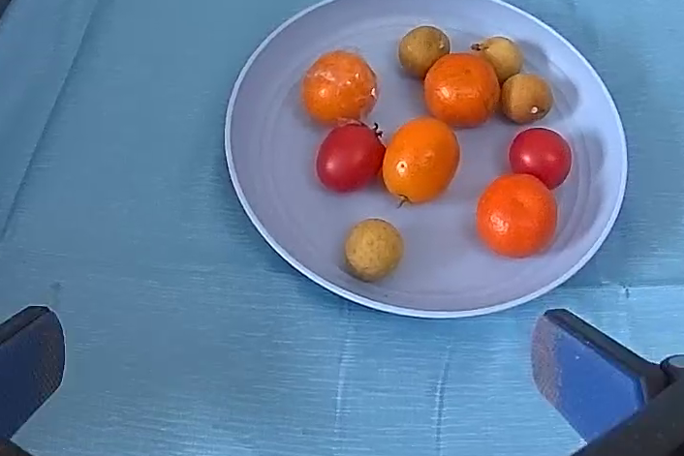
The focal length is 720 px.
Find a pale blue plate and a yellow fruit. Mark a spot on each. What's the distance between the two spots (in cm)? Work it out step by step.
Pale blue plate: at (444, 278), depth: about 30.9 cm
Yellow fruit: at (373, 247), depth: about 30.1 cm
Offset in the image plane: about 3.6 cm
Depth offset = 30.9 - 30.1 = 0.8 cm
Straight-line distance = sqrt(offset in the image plane^2 + depth offset^2) = sqrt(3.6^2 + 0.8^2) = 3.7 cm
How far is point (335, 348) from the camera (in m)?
0.297
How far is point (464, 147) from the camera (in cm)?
34.8
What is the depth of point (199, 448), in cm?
27.4
